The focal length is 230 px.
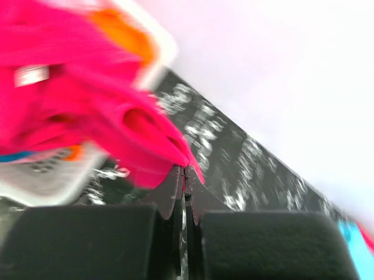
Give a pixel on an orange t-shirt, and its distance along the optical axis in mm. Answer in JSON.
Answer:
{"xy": [123, 35], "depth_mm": 399}

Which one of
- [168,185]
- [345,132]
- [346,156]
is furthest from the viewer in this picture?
[346,156]

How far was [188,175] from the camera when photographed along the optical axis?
4.84 inches

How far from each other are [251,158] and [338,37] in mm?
334

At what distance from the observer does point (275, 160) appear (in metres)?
0.64

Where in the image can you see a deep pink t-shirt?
(88, 111)

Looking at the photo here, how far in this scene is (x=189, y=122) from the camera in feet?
1.72

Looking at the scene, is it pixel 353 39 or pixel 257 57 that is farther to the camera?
pixel 257 57

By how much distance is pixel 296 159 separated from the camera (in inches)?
24.32

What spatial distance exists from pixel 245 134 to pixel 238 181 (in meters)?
0.13

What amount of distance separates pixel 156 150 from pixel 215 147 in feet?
1.31

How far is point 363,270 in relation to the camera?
2.160 feet

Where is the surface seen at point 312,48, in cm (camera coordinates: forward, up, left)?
(35.7, 14.9, -19.8)

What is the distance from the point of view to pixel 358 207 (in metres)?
0.69

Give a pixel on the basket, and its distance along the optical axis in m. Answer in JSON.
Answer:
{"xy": [40, 178], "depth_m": 0.317}

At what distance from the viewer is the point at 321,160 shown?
0.58m

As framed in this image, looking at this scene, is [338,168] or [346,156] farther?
[338,168]

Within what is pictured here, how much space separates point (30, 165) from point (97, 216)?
37.5cm

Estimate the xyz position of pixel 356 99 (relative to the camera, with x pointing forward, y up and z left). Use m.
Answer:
(0.398, 0.076, -0.299)

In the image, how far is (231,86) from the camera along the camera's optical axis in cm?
49.9
